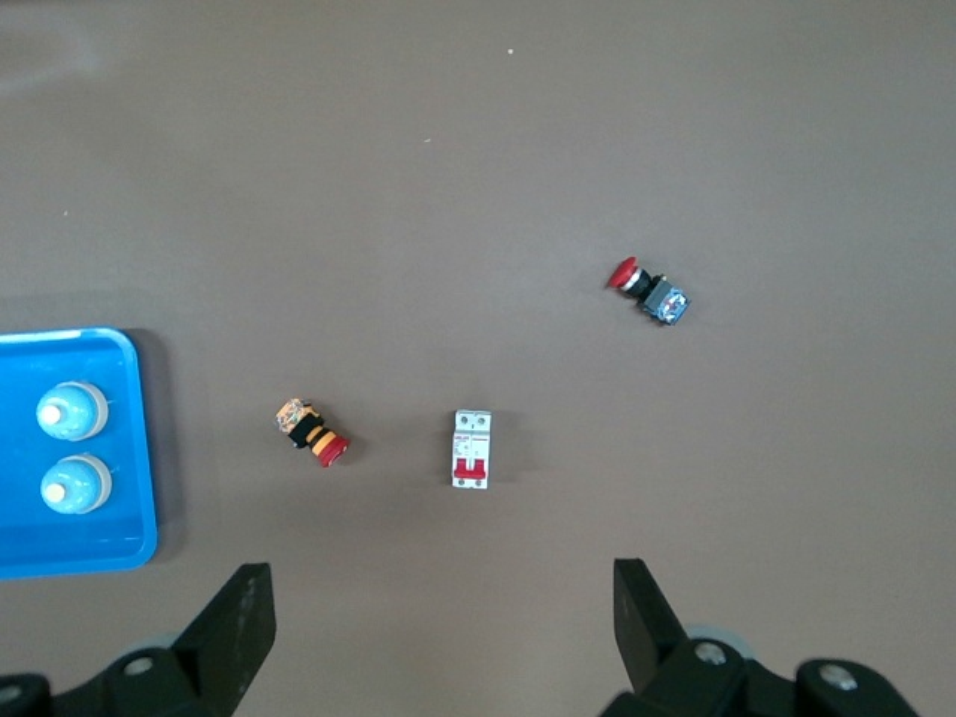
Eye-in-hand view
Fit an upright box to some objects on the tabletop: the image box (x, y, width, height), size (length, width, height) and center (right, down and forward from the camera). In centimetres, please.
- white circuit breaker: [451, 409, 40, 81], [7.3, 3.7, 6.6], [-0.5, 9.1, 59.6] cm

